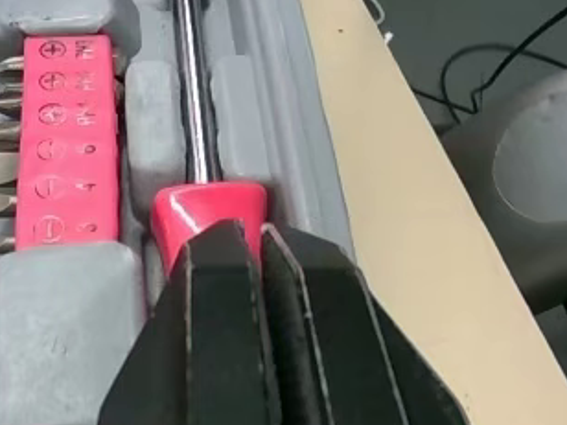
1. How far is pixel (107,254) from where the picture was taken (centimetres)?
Pixel (107,254) sits about 10.8 centimetres away.
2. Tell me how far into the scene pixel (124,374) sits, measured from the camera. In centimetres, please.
It's 6.8 centimetres away.
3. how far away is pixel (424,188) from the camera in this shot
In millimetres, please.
159 millimetres from the camera.
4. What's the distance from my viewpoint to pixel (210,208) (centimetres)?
That's 11.5 centimetres.
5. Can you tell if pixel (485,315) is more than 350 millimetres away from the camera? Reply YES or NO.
NO
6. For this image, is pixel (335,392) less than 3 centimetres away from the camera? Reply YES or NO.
NO
